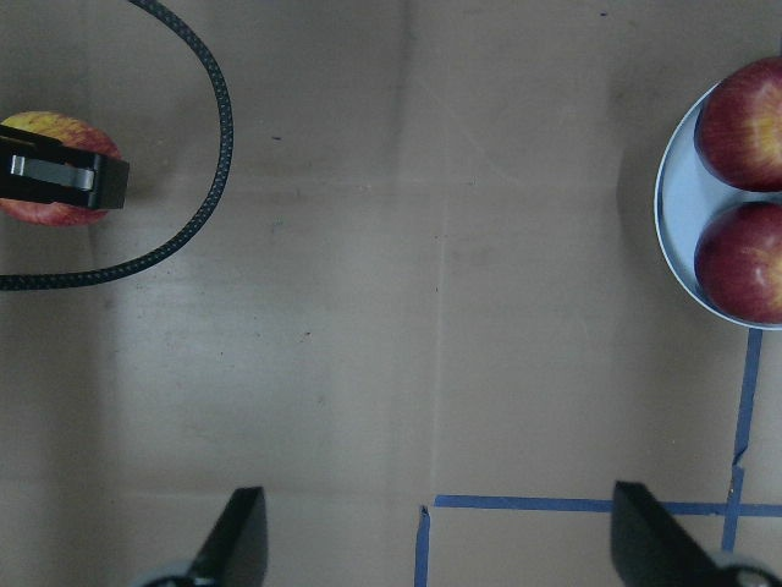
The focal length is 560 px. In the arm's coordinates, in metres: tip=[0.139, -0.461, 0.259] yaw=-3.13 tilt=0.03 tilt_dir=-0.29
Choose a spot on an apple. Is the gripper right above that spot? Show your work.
Apple: at (739, 119)
Where the gripper would land: (421, 343)
Gap right in the image ≈ 0.186 m
Gap up in the image ≈ 0.142 m
Image right, in the arm's axes = (cos(yaw), sin(yaw)) = (cos(-3.13), sin(-3.13)) = (-1.000, -0.012)
Image up, in the arm's axes = (-sin(yaw), cos(yaw)) = (0.012, -1.000)
Move = gap right · image right + gap up · image up = 0.186 · (-1.000, -0.012) + 0.142 · (0.012, -1.000) = (-0.184, -0.144) m
Goal = tip + move = (0.139, -0.461) + (-0.184, -0.144) = (-0.045, -0.605) m
Distance to move = √((-0.184)² + (-0.144)²) = 0.234 m
Lined up (within 0.02 m)? 0.234 ≥ 0.02, so no
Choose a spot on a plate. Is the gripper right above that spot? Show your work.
Plate: at (690, 196)
Where the gripper would land: (421, 343)
Gap right in the image ≈ 0.187 m
Gap up in the image ≈ 0.103 m
Image right, in the arm's axes = (cos(yaw), sin(yaw)) = (cos(-3.13), sin(-3.13)) = (-1.000, -0.012)
Image up, in the arm's axes = (-sin(yaw), cos(yaw)) = (0.012, -1.000)
Move = gap right · image right + gap up · image up = 0.187 · (-1.000, -0.012) + 0.103 · (0.012, -1.000) = (-0.186, -0.105) m
Goal = tip + move = (0.139, -0.461) + (-0.186, -0.105) = (-0.047, -0.566) m
Distance to move = √((-0.186)² + (-0.105)²) = 0.214 m
Lined up (within 0.02 m)? 0.214 ≥ 0.02, so no
